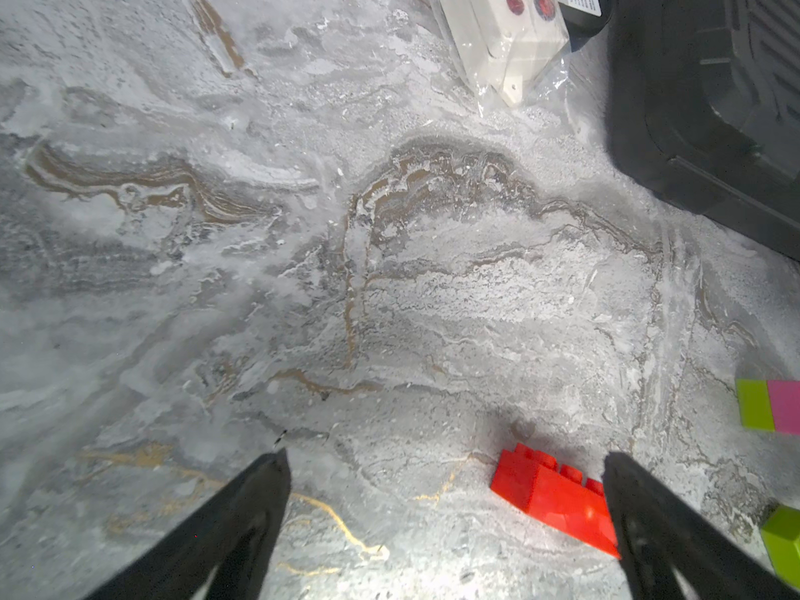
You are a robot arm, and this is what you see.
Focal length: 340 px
Q: Suppose a coordinate system puts the lime brick at [751, 388] at a lower x than the long red lego brick at [544, 490]. Toward which image side, right or left, does x increase?
A: Left.
Q: A rope from the camera is just long enough to reach the long red lego brick at [544, 490]. Would it reach the green brick at [798, 542] too?
A: No.
Q: If this camera image were flipped horizontally once, which side of the lime brick at [751, 388] would the long red lego brick at [544, 490] be on: left or right?
A: Right.
Q: Working up from the photo's lower edge, would the lime brick at [751, 388] be met sooner than the long red lego brick at [544, 490]?
A: No.
Q: If this image loads line by line from the top down, which of the long red lego brick at [544, 490] or the lime brick at [751, 388] appears on screen first?
A: The lime brick.
